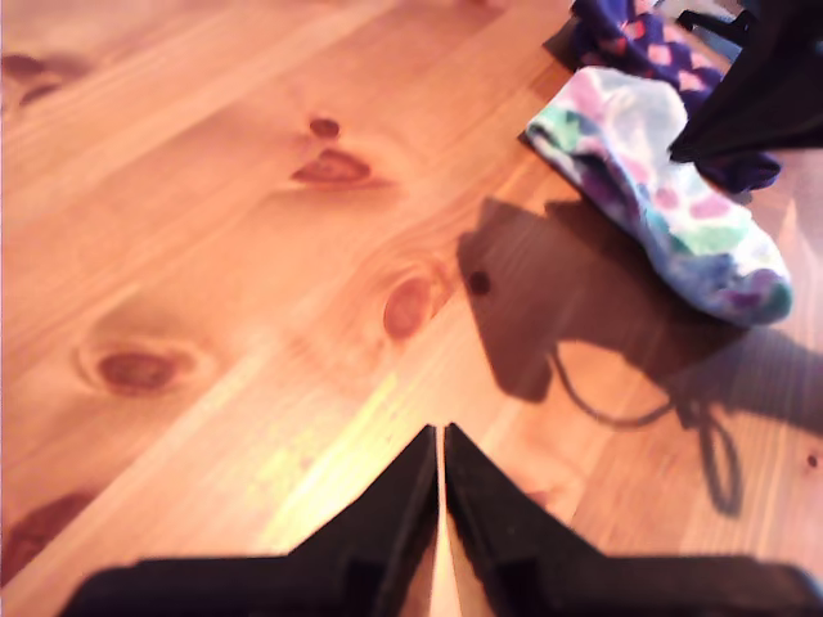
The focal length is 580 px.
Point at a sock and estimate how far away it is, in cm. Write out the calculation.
Location: (607, 131)
Edge pixels: (567, 83), (790, 308)
Size in the image = √((790 - 567)² + (308 - 83)²) = 317 px
Actual size ≈ 18.1 cm
Depth = focal length × actual size / size in the image = 580 × 18.1 / 317 = 33.1 cm
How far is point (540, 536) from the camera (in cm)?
8.3
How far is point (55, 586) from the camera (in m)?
0.169
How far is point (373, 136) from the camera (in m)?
0.299
